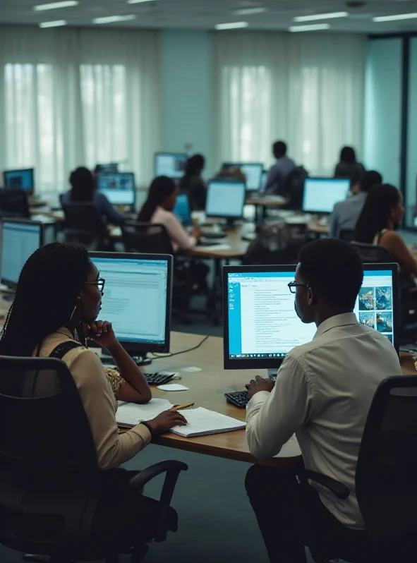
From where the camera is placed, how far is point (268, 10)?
10.4 m

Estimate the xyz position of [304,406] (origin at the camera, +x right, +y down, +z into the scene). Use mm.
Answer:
(246, 319, 2273)

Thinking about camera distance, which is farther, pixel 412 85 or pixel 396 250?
pixel 412 85

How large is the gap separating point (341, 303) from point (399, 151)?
11805 millimetres

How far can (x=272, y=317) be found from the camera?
10.0 ft

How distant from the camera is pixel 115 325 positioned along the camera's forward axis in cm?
332

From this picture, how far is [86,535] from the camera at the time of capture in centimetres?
235

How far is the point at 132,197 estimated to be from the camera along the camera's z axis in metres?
9.97

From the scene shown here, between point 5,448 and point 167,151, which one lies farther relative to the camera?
point 167,151

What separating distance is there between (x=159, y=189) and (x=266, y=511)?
429 centimetres

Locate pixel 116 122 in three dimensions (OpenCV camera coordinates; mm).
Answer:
(-1353, -2328, 12985)

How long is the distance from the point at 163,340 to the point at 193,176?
22.0ft

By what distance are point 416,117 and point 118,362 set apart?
11341 millimetres

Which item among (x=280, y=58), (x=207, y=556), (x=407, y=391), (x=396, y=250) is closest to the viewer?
(x=407, y=391)

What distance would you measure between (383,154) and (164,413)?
12.0m

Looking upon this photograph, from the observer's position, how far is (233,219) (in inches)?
332

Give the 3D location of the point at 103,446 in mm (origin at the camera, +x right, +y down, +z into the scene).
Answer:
(-277, 434, 2336)

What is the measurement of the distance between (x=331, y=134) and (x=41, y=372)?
40.7 ft

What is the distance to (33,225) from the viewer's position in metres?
4.29

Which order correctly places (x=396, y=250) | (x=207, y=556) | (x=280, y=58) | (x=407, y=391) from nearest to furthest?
(x=407, y=391)
(x=207, y=556)
(x=396, y=250)
(x=280, y=58)

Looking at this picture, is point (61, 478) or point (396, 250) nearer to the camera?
point (61, 478)

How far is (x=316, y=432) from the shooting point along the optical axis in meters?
2.33

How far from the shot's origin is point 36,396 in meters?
2.26
